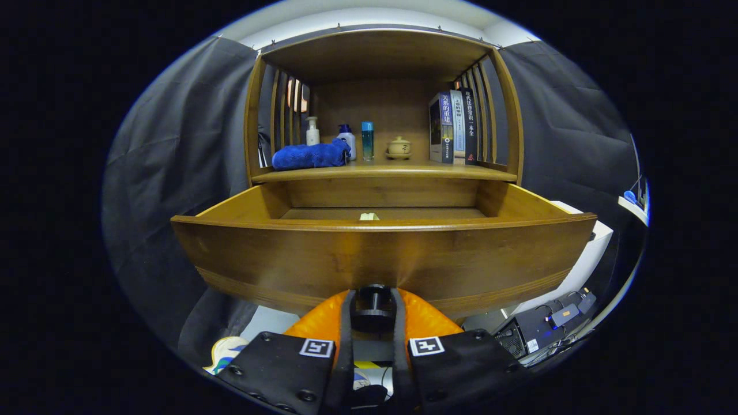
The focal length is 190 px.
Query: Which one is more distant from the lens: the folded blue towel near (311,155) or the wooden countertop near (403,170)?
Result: Farther: the folded blue towel
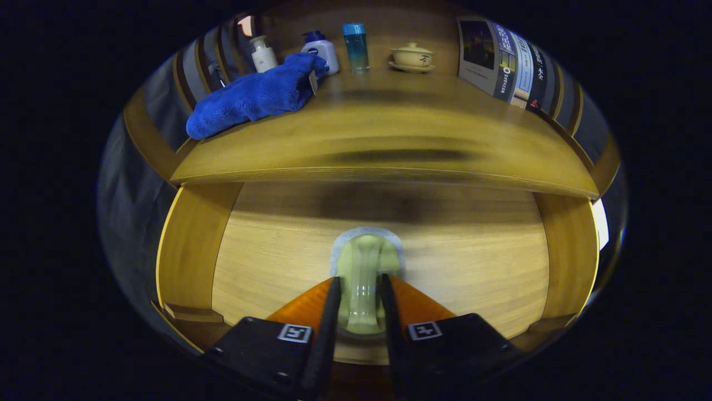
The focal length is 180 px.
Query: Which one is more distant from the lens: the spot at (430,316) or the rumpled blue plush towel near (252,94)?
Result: Farther: the rumpled blue plush towel near (252,94)
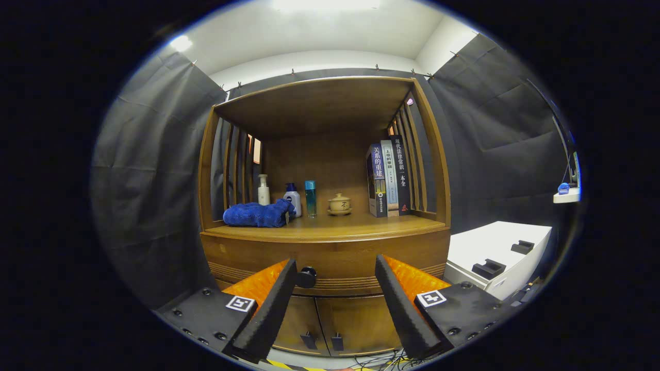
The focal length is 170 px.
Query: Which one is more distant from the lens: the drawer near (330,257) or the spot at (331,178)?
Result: Farther: the spot at (331,178)
